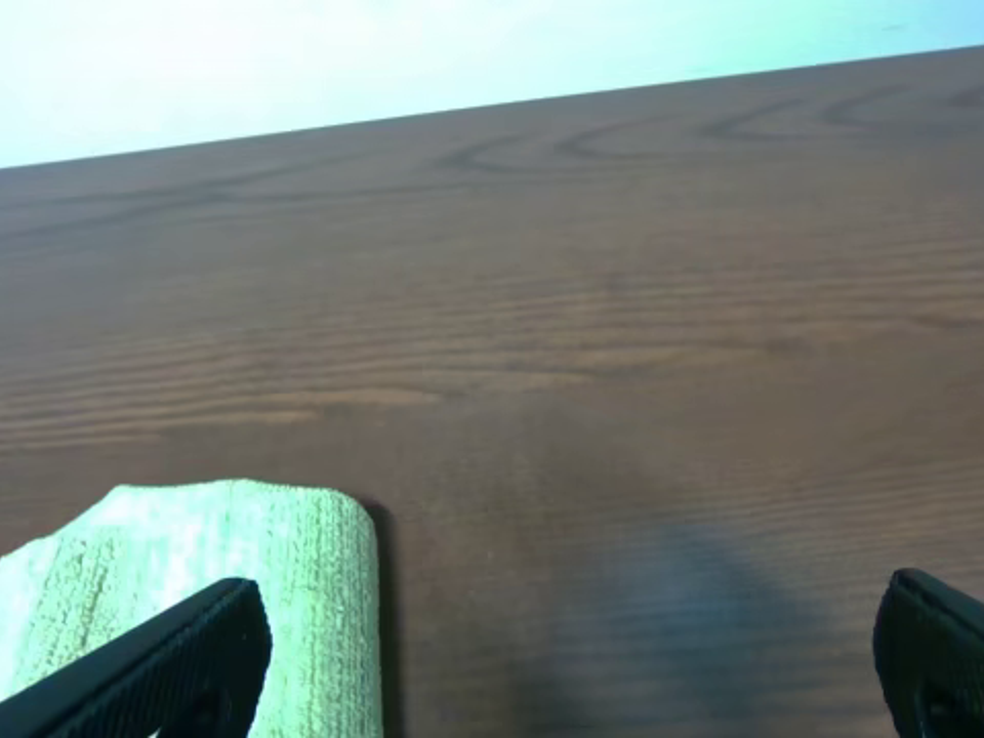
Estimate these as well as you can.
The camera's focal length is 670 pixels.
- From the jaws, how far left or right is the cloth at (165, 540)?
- Lining my fingers up with the cloth takes a sideways move of 13.9 centimetres to the left.
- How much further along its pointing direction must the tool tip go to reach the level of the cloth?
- Counting only the direction the gripper points, the cloth is ahead of the jaw tips by 11.2 centimetres.
